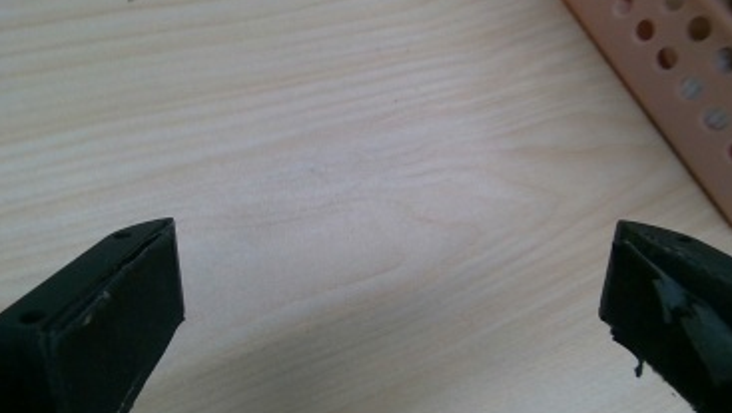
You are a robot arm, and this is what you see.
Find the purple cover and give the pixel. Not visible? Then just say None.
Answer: None
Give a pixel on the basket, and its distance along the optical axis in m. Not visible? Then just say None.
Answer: (717, 100), 0.16 metres
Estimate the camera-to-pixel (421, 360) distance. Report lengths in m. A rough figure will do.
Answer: 0.14 metres
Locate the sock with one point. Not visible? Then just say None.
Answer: None
